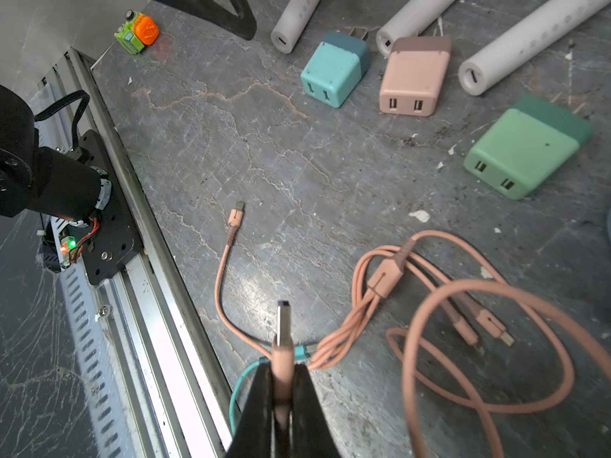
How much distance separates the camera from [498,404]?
0.15 metres

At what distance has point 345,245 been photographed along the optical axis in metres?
0.20

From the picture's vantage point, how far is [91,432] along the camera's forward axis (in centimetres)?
21.9

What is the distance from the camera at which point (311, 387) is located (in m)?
0.08

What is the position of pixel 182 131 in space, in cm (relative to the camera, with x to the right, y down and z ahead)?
(-14.0, -10.3, 28.1)

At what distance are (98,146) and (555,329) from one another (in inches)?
17.90

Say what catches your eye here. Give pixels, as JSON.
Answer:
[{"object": "coiled pink cable", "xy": [487, 356]}]

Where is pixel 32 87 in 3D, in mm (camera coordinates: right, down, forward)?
(-483, -234, 413)

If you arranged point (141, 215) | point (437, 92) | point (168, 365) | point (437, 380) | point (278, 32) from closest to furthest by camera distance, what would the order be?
point (437, 380), point (437, 92), point (168, 365), point (278, 32), point (141, 215)

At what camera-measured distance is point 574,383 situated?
15.0cm

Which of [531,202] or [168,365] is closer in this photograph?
[531,202]

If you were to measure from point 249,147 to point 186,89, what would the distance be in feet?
0.42

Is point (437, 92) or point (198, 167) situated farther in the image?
point (198, 167)

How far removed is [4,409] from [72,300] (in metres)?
0.13

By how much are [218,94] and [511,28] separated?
0.836 feet

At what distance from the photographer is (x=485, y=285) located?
170mm

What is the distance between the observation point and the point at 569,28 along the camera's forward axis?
182mm

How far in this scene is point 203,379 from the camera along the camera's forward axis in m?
0.20
